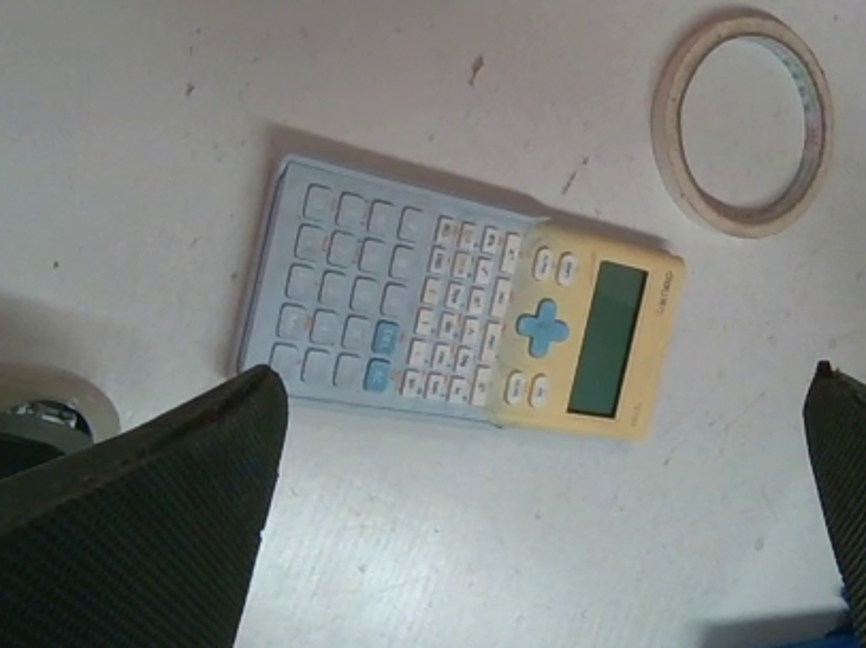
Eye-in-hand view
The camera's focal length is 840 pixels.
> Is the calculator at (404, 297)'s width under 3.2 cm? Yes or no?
No.
